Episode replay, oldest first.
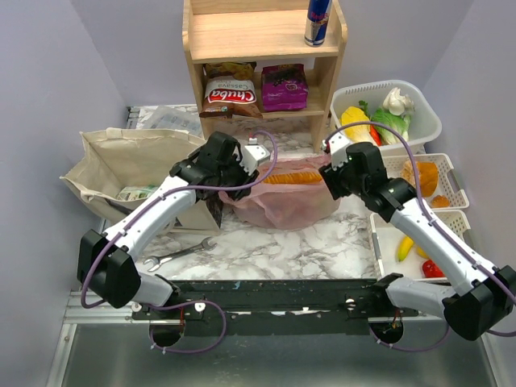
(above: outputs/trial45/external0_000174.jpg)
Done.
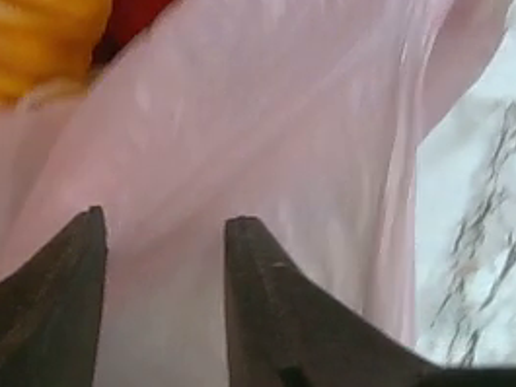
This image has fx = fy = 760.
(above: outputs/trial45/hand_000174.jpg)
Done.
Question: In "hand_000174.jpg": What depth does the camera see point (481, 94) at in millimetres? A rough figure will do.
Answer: 316 mm from the camera.

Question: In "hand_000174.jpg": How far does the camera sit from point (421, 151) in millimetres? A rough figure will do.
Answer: About 318 mm from the camera.

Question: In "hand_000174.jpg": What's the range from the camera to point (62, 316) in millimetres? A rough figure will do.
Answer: Estimated at 97 mm.

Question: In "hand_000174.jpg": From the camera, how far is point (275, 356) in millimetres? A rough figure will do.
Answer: The depth is 82 mm.

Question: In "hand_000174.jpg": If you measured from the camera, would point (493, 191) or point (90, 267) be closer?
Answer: Looks like point (90, 267).

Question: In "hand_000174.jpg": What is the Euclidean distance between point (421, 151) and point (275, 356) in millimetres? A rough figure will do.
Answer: Approximately 247 mm.

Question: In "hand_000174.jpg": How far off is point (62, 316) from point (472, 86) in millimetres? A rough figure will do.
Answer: approx 253 mm

